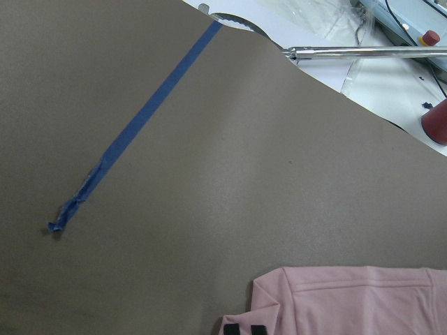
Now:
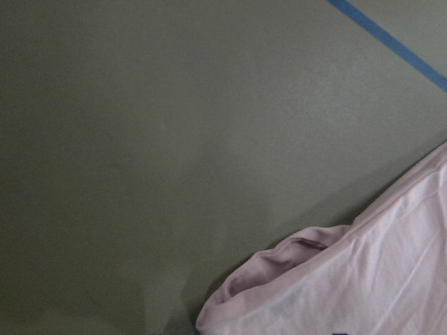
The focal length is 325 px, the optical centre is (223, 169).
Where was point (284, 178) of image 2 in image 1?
out of view
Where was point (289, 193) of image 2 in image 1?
out of view
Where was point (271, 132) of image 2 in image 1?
out of view
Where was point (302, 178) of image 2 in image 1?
out of view
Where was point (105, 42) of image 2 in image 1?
out of view
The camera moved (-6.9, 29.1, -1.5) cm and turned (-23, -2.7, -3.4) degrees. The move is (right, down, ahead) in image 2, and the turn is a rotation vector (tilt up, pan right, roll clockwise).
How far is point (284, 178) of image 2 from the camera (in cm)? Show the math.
In image 1: out of view, so can't triangulate
Depth ≈ 19.1 cm
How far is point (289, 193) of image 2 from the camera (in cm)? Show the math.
In image 1: out of view, so can't triangulate
Depth ≈ 19.1 cm
